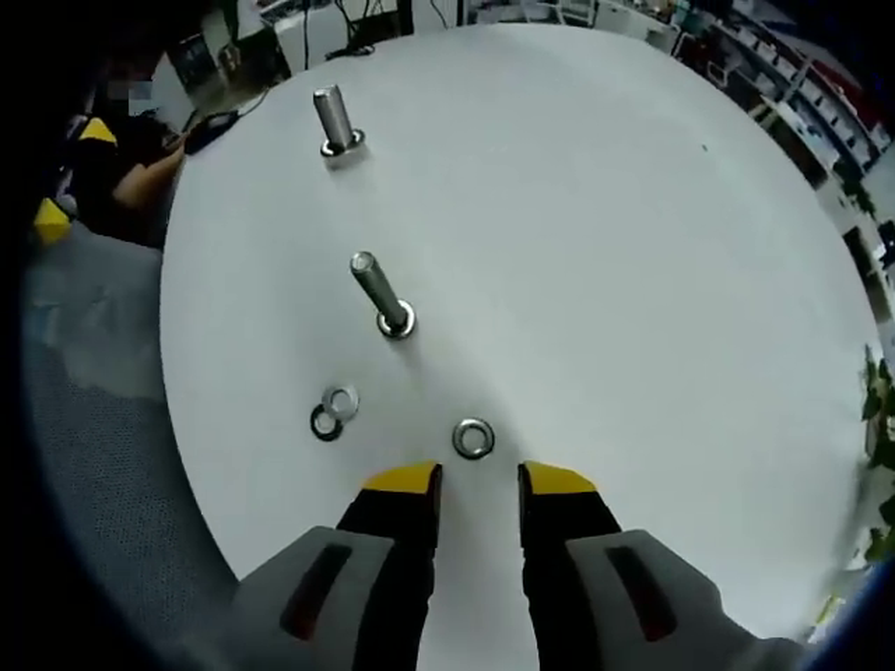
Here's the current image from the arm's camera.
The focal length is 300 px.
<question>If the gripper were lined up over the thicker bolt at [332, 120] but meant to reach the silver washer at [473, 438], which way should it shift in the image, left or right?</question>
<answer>right</answer>
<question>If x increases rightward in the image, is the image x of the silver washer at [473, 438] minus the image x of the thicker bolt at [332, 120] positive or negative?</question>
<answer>positive</answer>
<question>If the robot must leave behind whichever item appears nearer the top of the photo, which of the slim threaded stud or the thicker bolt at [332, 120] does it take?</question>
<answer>the slim threaded stud</answer>
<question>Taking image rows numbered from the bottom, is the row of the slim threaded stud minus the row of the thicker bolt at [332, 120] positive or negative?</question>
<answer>negative</answer>
